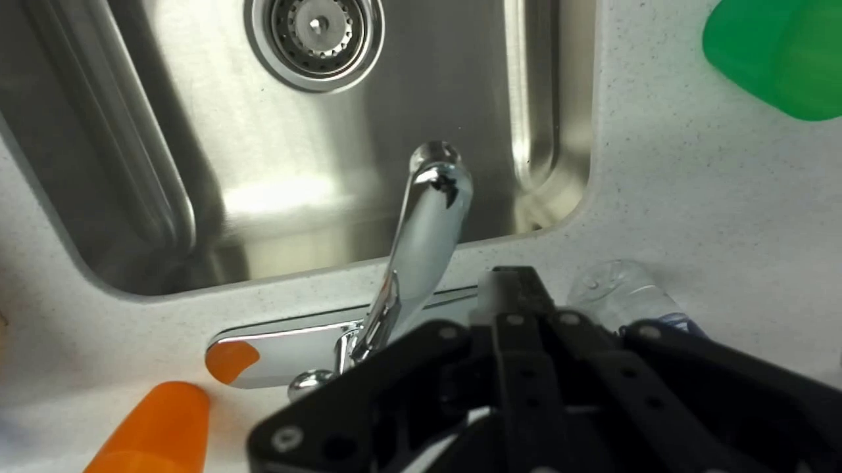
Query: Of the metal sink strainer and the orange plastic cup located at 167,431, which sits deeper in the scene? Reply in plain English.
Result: Ranking the metal sink strainer and the orange plastic cup located at 167,431 by depth, the farther comes out as the metal sink strainer.
